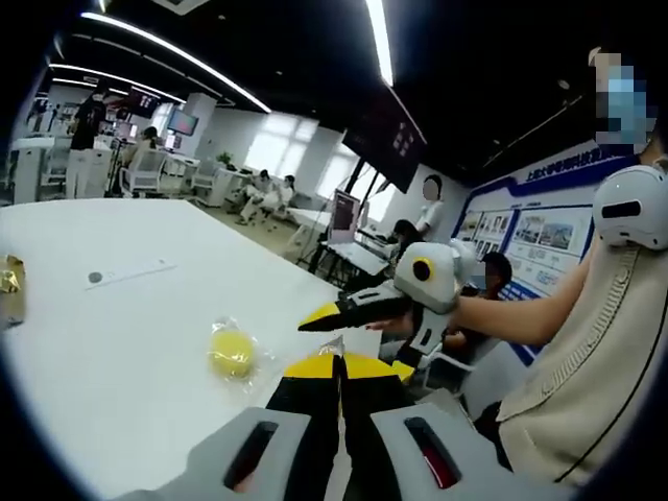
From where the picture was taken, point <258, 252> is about 0.843 m away.
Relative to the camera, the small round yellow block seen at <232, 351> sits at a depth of 0.302 m.
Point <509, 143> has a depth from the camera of 2.120 m.
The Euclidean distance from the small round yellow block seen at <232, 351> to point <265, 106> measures 6.079 m.
